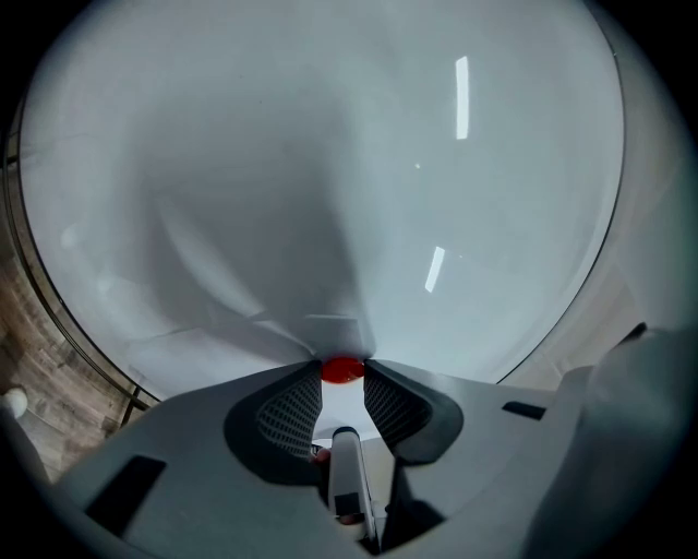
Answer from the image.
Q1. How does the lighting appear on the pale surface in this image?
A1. The surface shows bright, elongated reflections on the right and a soft, dark shadow nearer the left.

Q2. Is the point located at [341, 370] more distant from the camera than 20 cm? (yes/no)
A2. No.

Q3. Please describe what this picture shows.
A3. A gripper with black, textured finger pads holds a small red object over a glossy, pale, rounded surface, with a wood-patterned floor partly visible at the left.

